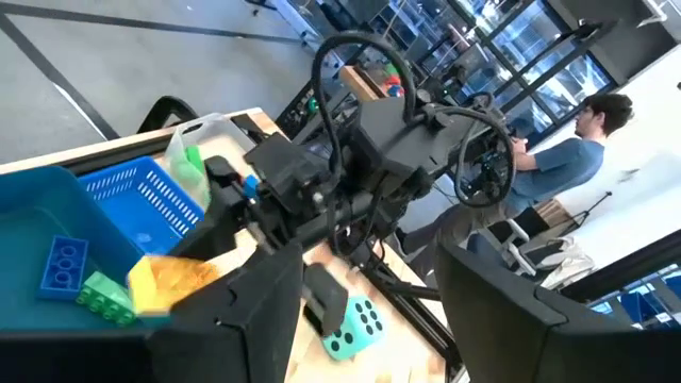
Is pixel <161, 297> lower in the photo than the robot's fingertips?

yes

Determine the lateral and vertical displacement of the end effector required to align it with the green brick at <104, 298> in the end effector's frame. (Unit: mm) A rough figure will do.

left: 262mm; down: 171mm

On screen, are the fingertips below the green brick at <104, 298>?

no

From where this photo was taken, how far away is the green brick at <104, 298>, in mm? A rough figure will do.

361mm

